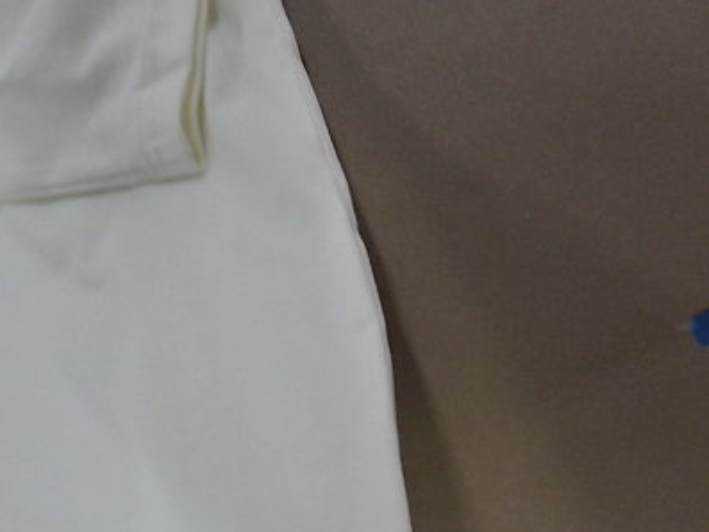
Where along the depth axis is the spot at (404, 79), counting from the camera, in inches? Just the number.
11.2
Depth reading at the spot at (2, 352), in inches? Just the number.
12.5
Estimate the distance between the camera and the spot at (161, 40). Answer in inches. Just the number.
12.1
distance from camera to the spot at (74, 324), in inches? Just the number.
12.2
distance camera the spot at (172, 515)
Answer in inches. Just the number.
10.9
how far between the spot at (404, 79) and the spot at (74, 324)
Answer in inches. Just the number.
5.9
Give me the depth of the spot at (381, 284). Answer in inches. Just the number.
11.1
